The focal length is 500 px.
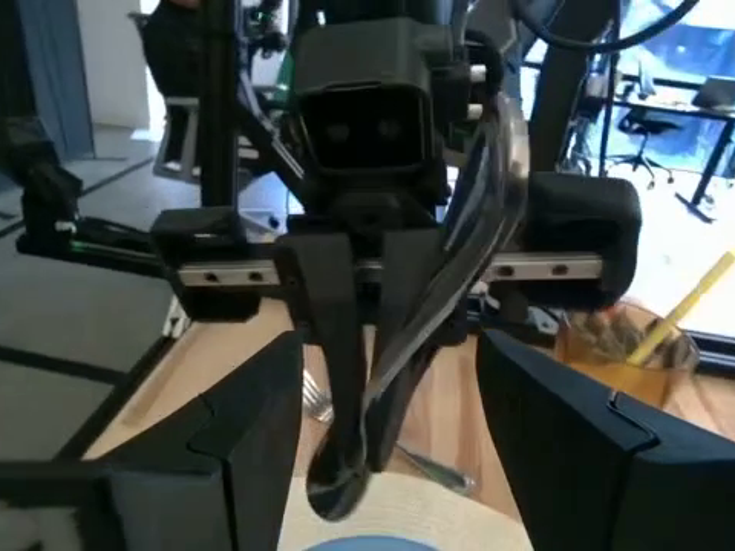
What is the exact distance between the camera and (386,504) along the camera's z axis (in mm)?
383

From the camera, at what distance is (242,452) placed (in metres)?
0.063

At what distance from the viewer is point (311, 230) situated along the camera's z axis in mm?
187

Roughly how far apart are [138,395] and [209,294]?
11.17 inches

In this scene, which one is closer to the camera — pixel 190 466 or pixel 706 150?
pixel 190 466

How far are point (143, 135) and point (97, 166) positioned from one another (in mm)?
766

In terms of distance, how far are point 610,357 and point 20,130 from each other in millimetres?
661

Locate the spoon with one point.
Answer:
(457, 251)

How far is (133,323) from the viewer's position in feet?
1.794

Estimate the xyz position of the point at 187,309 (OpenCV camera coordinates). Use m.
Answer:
(-0.082, 0.016, 0.224)

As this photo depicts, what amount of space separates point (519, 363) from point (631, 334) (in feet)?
0.961

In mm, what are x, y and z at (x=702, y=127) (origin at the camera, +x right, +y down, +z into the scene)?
(2607, -1152, 3915)

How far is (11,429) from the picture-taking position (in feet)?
4.564

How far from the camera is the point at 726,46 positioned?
148.95 inches

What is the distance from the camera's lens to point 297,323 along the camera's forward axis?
19.8 cm

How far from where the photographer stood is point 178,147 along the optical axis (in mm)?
2077

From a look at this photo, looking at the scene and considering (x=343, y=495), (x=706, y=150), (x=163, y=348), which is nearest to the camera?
(x=343, y=495)

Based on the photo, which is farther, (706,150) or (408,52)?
(706,150)
